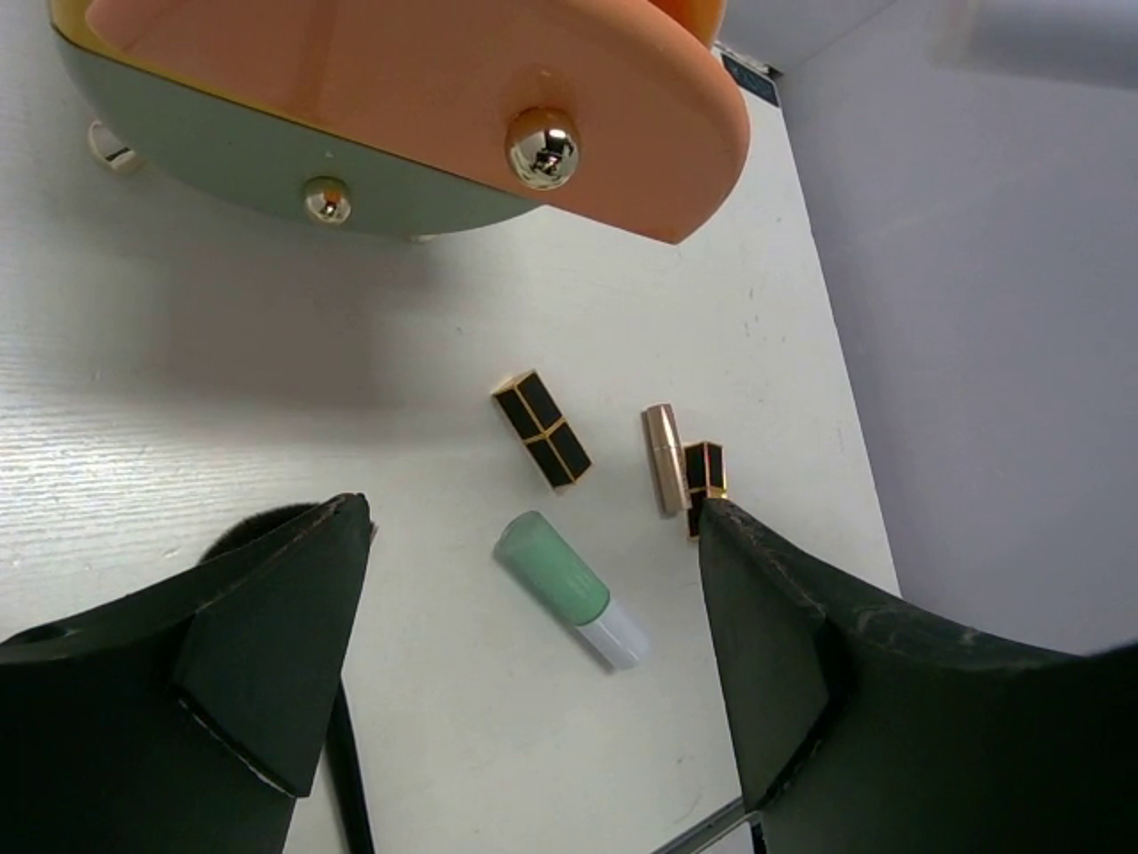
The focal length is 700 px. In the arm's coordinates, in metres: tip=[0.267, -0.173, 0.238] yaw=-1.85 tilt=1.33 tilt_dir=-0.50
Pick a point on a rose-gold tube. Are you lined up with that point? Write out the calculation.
Rose-gold tube: pixel (665, 449)
Where the gripper would land if it went straight down: (204, 605)
Error right in the image ≈ 0.291 m
Error up in the image ≈ 0.136 m
Image right, in the arm's axes = (cos(yaw), sin(yaw)) = (cos(-1.85), sin(-1.85)) = (-0.276, -0.961)
Image up, in the arm's axes = (-sin(yaw), cos(yaw)) = (0.961, -0.276)
Move = error right · image right + error up · image up = 0.291 · (-0.276, -0.961) + 0.136 · (0.961, -0.276) = (0.050, -0.317) m
Target = tip + move = (0.267, -0.173) + (0.050, -0.317) = (0.317, -0.490) m
Length of the move = √(0.050² + (-0.317)²) = 0.321 m
Lined up (within 0.02 m)? 0.321 ≥ 0.02, so no
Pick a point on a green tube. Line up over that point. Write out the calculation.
Green tube: pixel (530, 550)
Where the gripper would land if it went straight down: (204, 605)
Error right in the image ≈ 0.162 m
Error up in the image ≈ 0.042 m
Image right, in the arm's axes = (cos(yaw), sin(yaw)) = (cos(-1.85), sin(-1.85)) = (-0.276, -0.961)
Image up, in the arm's axes = (-sin(yaw), cos(yaw)) = (0.961, -0.276)
Move = error right · image right + error up · image up = 0.162 · (-0.276, -0.961) + 0.042 · (0.961, -0.276) = (-0.004, -0.167) m
Target = tip + move = (0.267, -0.173) + (-0.004, -0.167) = (0.263, -0.340) m
Length of the move = √((-0.004)² + (-0.167)²) = 0.167 m
Already lined up (within 0.02 m)? 0.167 ≥ 0.02, so no
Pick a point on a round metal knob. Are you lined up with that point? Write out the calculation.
Round metal knob: pixel (543, 143)
Where the gripper would land if it went straight down: (204, 605)
Error right in the image ≈ 0.008 m
Error up in the image ≈ 0.110 m
Image right, in the arm's axes = (cos(yaw), sin(yaw)) = (cos(-1.85), sin(-1.85)) = (-0.276, -0.961)
Image up, in the arm's axes = (-sin(yaw), cos(yaw)) = (0.961, -0.276)
Move = error right · image right + error up · image up = 0.008 · (-0.276, -0.961) + 0.110 · (0.961, -0.276) = (0.104, -0.038) m
Target = tip + move = (0.267, -0.173) + (0.104, -0.038) = (0.371, -0.211) m
Length of the move = √(0.104² + (-0.038)²) = 0.111 m
Lined up (within 0.02 m)? 0.111 ≥ 0.02, so no
